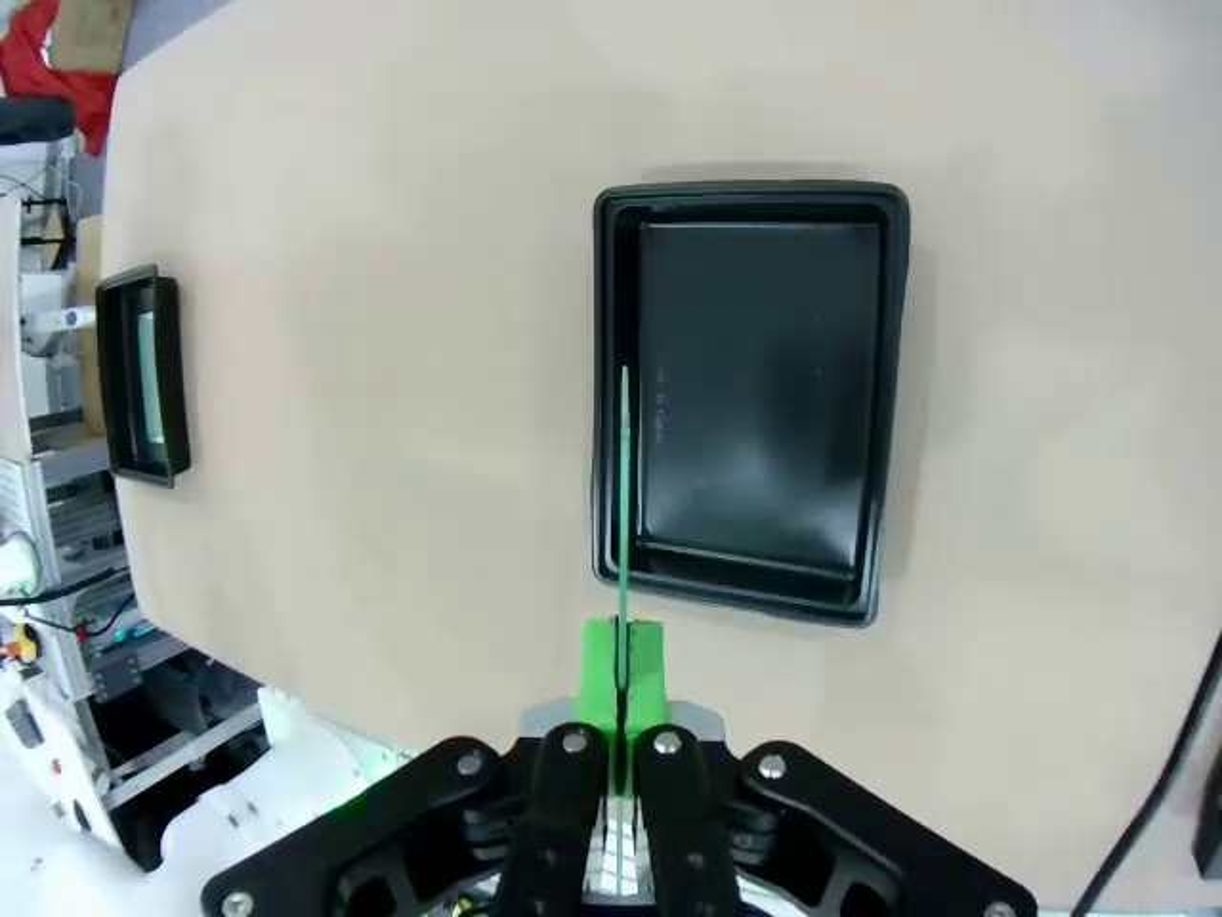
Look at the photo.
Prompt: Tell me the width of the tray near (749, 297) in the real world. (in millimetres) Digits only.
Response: 133

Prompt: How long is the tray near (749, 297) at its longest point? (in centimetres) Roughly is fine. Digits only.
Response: 19

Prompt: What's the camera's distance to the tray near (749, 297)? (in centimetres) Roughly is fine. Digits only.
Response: 31

